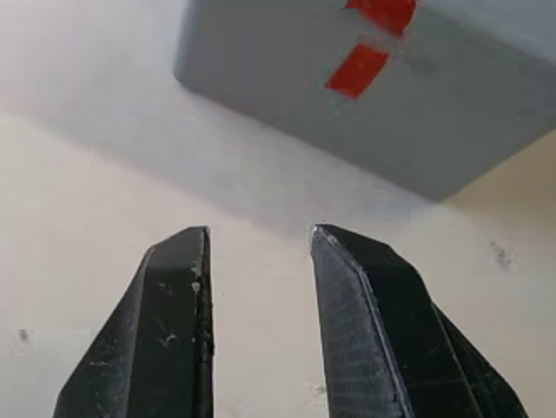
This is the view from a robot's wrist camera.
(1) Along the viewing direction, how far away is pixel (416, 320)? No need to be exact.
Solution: Approx. 3 in.
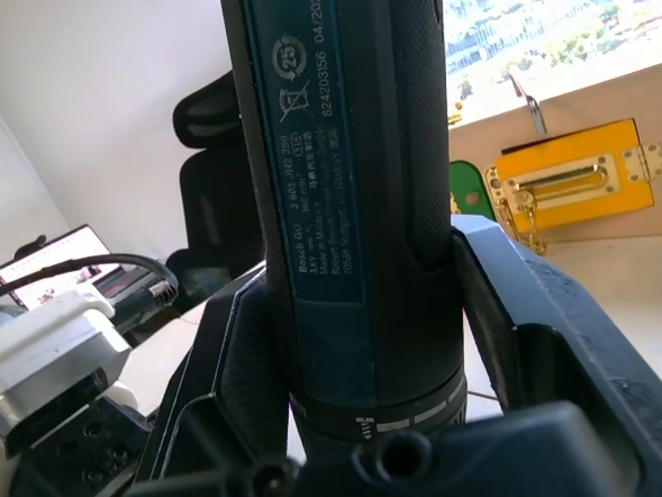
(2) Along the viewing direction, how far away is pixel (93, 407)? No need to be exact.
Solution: Approx. 6 in.
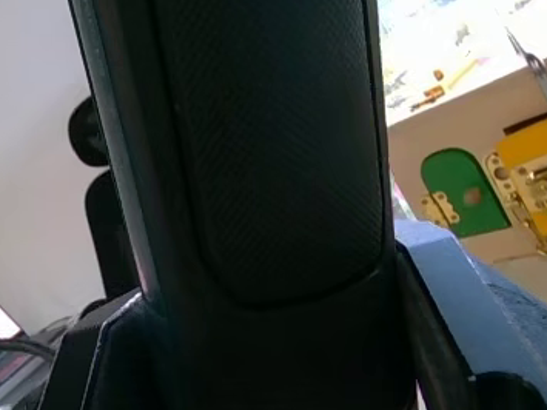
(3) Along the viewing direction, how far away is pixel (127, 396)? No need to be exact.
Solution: Approx. 3 in.
